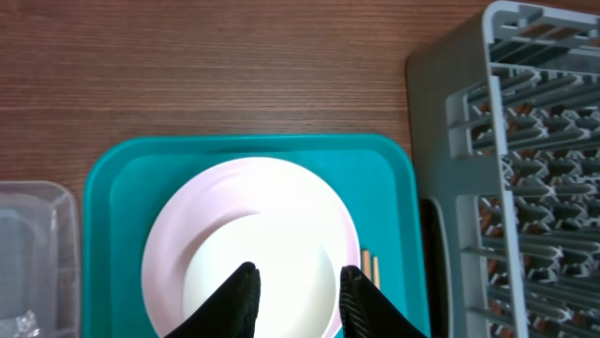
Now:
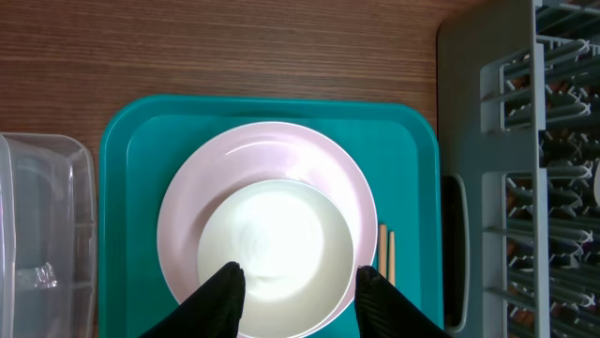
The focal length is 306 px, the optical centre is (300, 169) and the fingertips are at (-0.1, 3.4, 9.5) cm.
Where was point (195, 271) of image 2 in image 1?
[180, 309]
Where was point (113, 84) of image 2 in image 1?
[97, 128]
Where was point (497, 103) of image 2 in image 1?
[463, 130]
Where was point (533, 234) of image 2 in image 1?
[505, 253]
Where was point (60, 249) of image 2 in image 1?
[42, 295]
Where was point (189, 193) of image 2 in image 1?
[173, 231]
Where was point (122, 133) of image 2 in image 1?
[105, 176]
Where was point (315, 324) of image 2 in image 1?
out of view
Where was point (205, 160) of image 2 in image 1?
[188, 197]
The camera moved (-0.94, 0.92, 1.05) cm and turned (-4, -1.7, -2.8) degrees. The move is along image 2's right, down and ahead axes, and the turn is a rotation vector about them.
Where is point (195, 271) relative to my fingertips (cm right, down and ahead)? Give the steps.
Same point in image 1: (180, 309)
Lens distortion: small
Corrected for the turn = (180, 309) rotated by (4, 1.7, 2.8) degrees = (188, 277)
Shift in x = 188 - 195 = -7 px, too small to triangulate
Depth ~ 25.0 cm
Right of the camera = (x - centre x) * depth / focal length = (195 - 300) * 25.0 / 306 = -8.6 cm
Down from the camera = (y - centre y) * depth / focal length = (271 - 169) * 25.0 / 306 = 8.3 cm
From the fingertips = (right, down, depth) - fingertips = (-8.6, 8.3, 25.0) - (-0.1, 3.4, 9.5) = (-8.5, 4.9, 15.5) cm
Between the fingers? no
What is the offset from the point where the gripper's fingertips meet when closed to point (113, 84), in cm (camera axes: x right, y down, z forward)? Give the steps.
Same point in image 1: (97, 128)
Lens distortion: small, but the point shifts too little to triangulate reliably
Depth ~ 25.2 cm
Right of the camera ~ -15.6 cm
Down from the camera ~ -7.1 cm
From the fingertips = (right, down, depth) - fingertips = (-15.6, -7.1, 25.2) - (-0.1, 3.4, 9.5) = (-15.5, -10.5, 15.7) cm
Between the fingers? no
